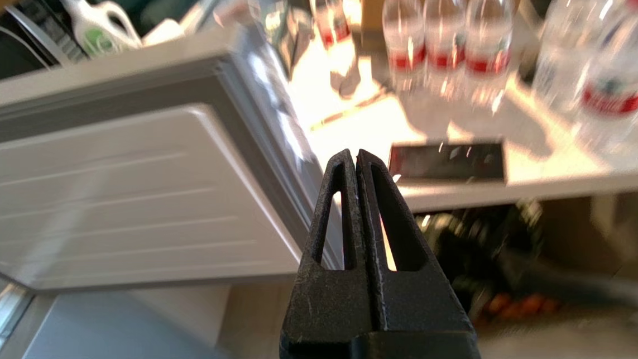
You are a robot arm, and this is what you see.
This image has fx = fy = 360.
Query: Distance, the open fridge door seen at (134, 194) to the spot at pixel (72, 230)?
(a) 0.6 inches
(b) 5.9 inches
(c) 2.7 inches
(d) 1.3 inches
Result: b
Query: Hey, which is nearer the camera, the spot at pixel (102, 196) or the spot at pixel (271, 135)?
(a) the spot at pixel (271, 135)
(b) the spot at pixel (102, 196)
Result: a
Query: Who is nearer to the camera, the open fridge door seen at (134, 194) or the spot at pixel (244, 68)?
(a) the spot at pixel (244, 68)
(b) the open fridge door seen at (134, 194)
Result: a
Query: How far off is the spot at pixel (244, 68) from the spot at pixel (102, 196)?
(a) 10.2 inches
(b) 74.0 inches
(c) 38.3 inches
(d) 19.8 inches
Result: a
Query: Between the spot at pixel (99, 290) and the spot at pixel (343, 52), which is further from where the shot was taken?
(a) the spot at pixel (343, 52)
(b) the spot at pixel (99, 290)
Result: a
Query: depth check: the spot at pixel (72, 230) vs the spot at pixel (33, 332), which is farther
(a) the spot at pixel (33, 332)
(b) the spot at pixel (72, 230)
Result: a
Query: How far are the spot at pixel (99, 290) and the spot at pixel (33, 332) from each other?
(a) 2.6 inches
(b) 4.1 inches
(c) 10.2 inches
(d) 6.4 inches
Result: d
